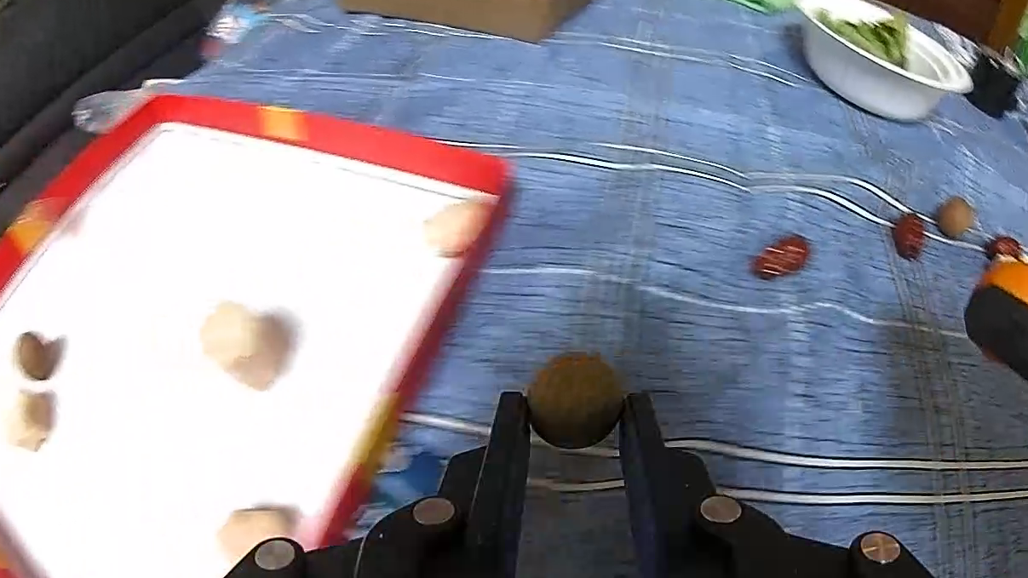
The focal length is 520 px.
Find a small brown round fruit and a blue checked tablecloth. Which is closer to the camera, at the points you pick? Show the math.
Small brown round fruit: at (576, 399), depth ≈ 11.4 cm
Blue checked tablecloth: at (730, 117), depth ≈ 30.1 cm
Comparison: 11.4 < 30.1
Closer: small brown round fruit
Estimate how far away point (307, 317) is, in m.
0.19
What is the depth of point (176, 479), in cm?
14.0
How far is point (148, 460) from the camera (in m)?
0.14
